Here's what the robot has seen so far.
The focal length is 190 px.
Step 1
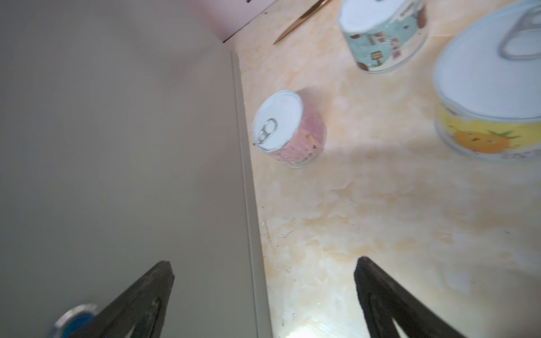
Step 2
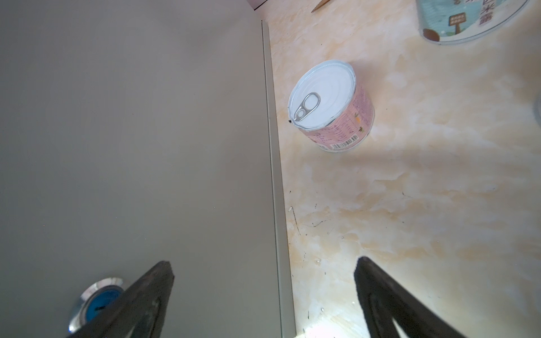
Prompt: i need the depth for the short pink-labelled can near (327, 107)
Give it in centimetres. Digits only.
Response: 18.5

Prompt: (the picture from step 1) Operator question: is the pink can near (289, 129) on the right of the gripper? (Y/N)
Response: Y

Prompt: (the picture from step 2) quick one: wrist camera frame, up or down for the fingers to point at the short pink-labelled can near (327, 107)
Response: up

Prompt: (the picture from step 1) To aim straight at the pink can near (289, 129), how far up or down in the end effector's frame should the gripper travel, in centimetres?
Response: up by 2.2

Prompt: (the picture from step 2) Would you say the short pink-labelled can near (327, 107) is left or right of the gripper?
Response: right

